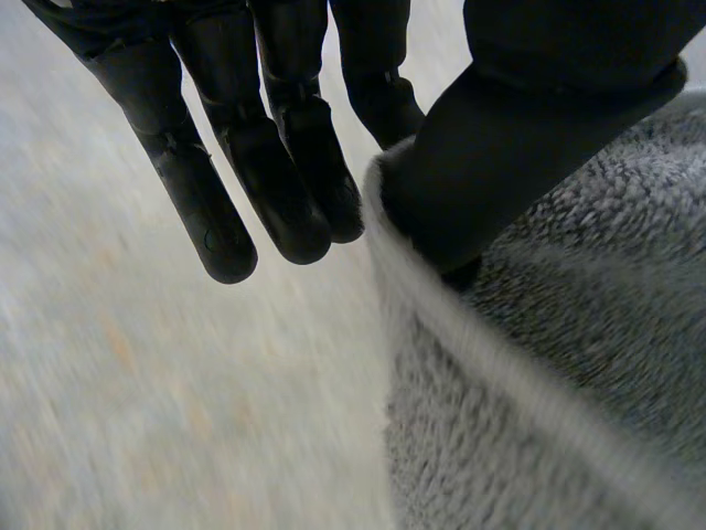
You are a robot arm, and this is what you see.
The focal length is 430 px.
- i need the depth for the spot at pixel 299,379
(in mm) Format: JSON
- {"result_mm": 637}
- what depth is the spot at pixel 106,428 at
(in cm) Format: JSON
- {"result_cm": 59.3}
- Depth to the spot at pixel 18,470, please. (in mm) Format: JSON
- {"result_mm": 569}
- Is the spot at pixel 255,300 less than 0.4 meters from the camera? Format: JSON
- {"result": false}
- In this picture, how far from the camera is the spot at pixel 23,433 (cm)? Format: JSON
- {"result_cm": 58.4}
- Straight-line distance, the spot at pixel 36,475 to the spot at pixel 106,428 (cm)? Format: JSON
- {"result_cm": 9.7}
